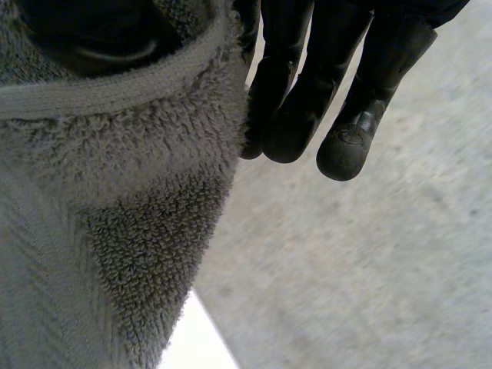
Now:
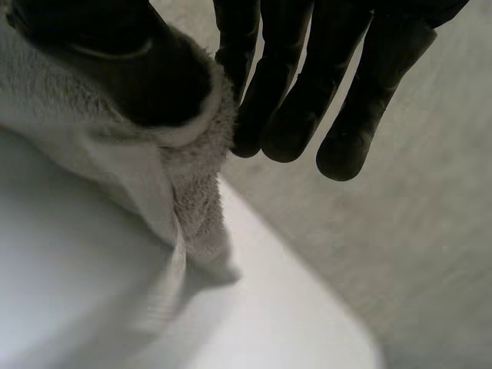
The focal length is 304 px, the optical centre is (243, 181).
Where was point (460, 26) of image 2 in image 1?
[420, 202]
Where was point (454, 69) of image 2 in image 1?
[415, 238]
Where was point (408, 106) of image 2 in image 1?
[373, 262]
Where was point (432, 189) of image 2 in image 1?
[390, 345]
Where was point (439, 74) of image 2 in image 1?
[401, 240]
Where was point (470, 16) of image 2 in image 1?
[429, 196]
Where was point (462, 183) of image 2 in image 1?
[417, 346]
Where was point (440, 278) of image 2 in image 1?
out of view
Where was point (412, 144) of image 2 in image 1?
[374, 298]
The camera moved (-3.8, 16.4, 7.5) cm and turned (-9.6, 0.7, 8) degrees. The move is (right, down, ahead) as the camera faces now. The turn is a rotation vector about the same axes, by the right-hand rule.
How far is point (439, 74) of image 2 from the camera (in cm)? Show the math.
Match in image 1: (401, 240)
Lens distortion: small
Corrected for the turn = (401, 240) rotated by (9.6, -0.7, -8) degrees = (397, 167)
Shift in y = 167 - 74 = 93 px
Pixels from centre = 167 - 181 = -14 px
Depth = (focal length * move down - pixels from centre * move ahead) / shift = (304 * 16.4 - (-14) * 7.5) / 93 = (4985.6 - (-105)) / 93 = 5090.6 / 93 = 54.7 cm
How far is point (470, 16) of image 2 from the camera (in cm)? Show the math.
Match in image 1: (429, 196)
Lens distortion: small
Corrected for the turn = (429, 196) rotated by (9.6, -0.7, -8) degrees = (423, 119)
Shift in y = 119 - 16 = 103 px
Pixels from centre = 119 - 181 = -62 px
Depth = (focal length * move down - pixels from centre * move ahead) / shift = (304 * 16.4 - (-62) * 7.5) / 103 = (4985.6 - (-465)) / 103 = 5450.6 / 103 = 52.9 cm
